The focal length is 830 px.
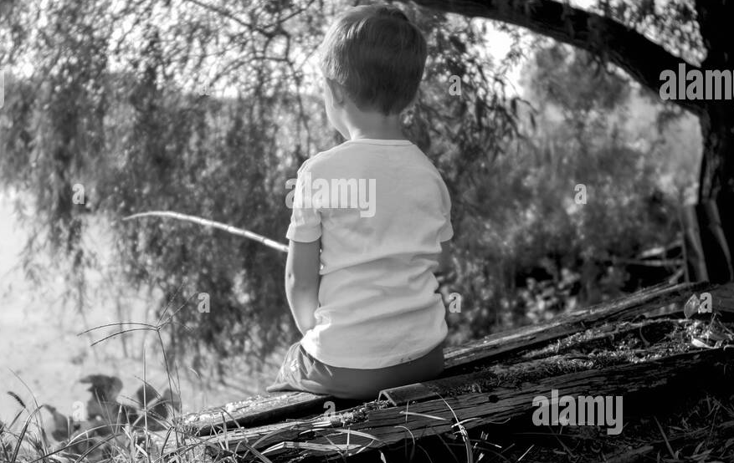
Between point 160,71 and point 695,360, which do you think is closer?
point 695,360

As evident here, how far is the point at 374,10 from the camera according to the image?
182cm

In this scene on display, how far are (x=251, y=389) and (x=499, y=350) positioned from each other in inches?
85.2

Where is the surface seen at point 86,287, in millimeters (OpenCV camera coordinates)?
(-1352, 273, 3943)

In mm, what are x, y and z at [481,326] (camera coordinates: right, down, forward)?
(701, 583, 5124)

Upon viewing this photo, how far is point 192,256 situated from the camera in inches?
152

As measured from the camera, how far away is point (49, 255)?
3859mm

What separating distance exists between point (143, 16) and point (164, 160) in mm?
650

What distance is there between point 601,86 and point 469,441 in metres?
3.46

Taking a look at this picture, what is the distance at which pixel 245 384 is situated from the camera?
411 cm

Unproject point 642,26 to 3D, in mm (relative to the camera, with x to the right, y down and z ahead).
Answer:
(1190, -889, 3651)

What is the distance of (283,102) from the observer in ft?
12.9

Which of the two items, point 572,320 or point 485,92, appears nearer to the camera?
point 572,320

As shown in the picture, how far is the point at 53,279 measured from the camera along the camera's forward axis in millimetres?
3933

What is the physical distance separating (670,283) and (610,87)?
2.17 m

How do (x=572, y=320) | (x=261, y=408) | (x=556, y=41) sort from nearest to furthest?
(x=261, y=408) → (x=572, y=320) → (x=556, y=41)

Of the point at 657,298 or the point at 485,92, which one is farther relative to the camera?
the point at 485,92

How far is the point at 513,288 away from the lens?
209 inches

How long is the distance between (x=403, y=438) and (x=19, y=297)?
315 cm

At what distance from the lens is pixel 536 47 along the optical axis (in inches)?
164

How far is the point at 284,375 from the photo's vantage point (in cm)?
201

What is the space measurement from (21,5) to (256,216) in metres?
1.39

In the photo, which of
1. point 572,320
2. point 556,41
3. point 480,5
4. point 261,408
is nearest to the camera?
point 261,408
